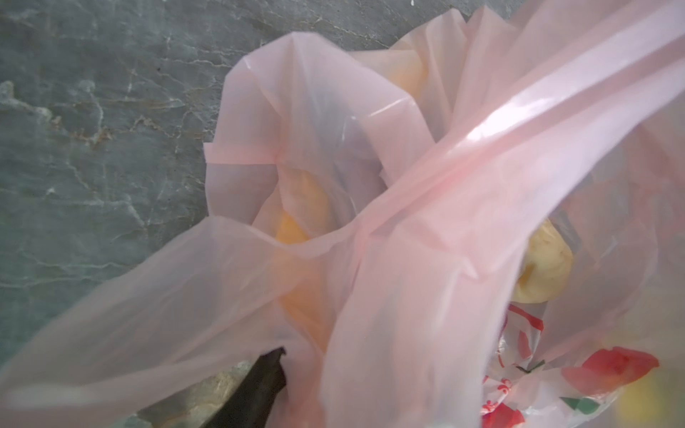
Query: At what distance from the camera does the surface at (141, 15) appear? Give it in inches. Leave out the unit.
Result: 4.8
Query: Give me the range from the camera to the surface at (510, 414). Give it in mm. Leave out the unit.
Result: 127
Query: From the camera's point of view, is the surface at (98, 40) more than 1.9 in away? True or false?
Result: true
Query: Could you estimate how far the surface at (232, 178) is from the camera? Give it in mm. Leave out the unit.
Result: 132
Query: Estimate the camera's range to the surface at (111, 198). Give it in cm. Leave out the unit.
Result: 11.1
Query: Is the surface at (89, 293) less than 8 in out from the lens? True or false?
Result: true
